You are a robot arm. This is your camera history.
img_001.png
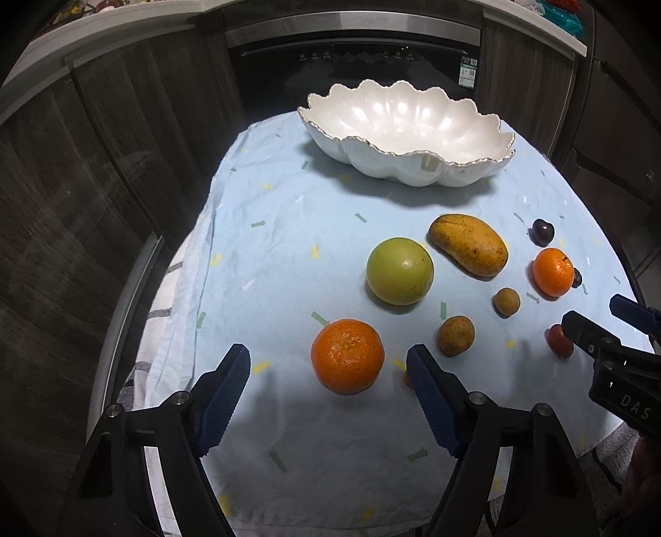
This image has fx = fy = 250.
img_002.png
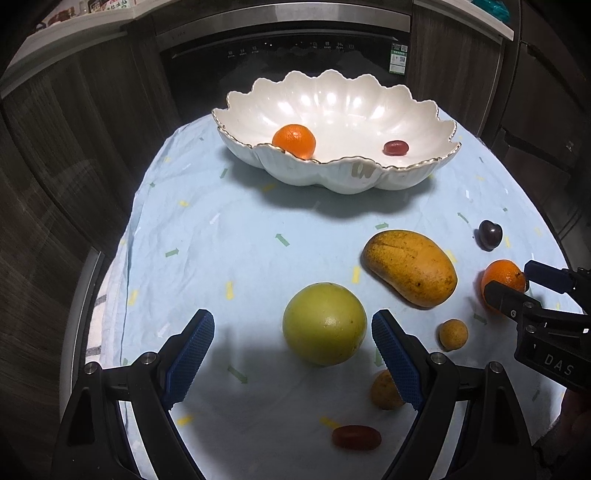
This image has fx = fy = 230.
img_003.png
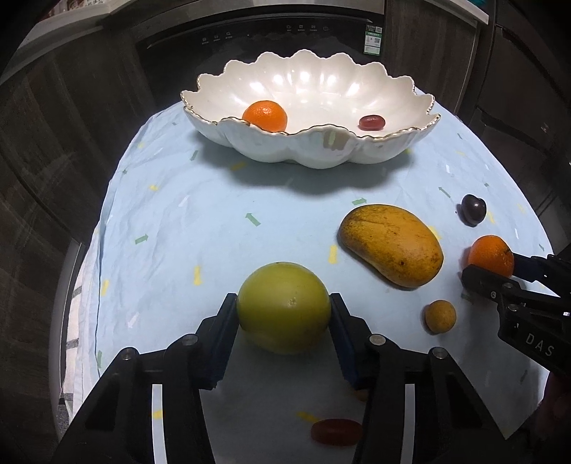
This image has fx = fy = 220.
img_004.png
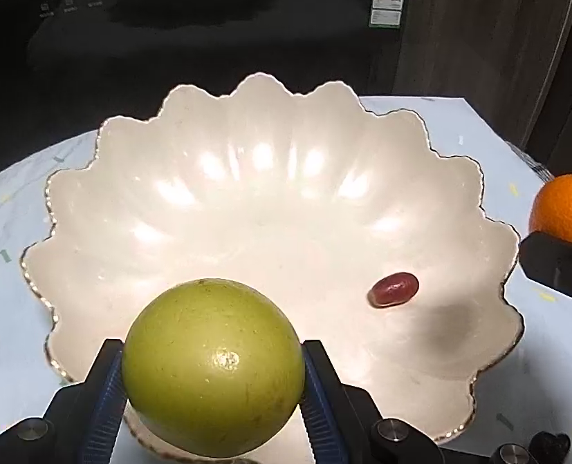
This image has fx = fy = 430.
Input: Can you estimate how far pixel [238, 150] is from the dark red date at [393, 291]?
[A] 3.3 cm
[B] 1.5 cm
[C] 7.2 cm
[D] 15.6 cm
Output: D
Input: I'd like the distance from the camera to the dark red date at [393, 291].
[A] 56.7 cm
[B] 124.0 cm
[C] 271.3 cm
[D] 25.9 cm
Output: D
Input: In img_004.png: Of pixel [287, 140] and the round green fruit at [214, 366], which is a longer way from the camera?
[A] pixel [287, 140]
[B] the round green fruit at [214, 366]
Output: A
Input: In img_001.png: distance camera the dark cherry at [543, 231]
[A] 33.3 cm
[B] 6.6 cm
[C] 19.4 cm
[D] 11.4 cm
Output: C
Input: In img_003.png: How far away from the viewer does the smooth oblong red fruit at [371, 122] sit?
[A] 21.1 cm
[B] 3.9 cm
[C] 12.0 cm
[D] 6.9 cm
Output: A
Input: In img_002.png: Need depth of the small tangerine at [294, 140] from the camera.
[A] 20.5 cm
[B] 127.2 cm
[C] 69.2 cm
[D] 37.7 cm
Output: A
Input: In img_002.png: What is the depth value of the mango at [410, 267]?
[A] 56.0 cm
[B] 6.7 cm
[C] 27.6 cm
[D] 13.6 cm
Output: D
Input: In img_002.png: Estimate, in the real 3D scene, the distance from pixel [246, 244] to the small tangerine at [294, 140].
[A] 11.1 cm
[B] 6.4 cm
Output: A
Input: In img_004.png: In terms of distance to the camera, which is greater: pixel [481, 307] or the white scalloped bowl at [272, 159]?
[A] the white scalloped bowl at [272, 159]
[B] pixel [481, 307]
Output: A
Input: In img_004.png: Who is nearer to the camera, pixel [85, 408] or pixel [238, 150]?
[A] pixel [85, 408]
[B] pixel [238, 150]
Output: A
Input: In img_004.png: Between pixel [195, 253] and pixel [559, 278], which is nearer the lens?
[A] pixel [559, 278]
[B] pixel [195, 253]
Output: A
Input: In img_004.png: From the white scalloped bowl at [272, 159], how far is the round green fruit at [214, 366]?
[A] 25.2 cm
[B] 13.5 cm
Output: A
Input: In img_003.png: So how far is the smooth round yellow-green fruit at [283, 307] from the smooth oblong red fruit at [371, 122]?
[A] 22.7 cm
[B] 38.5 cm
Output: A
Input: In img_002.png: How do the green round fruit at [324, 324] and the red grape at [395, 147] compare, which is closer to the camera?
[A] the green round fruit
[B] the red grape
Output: A
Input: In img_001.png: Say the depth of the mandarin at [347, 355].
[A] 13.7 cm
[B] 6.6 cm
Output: A
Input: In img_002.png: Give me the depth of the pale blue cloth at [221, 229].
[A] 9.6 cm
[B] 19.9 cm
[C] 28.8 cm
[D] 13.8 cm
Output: B
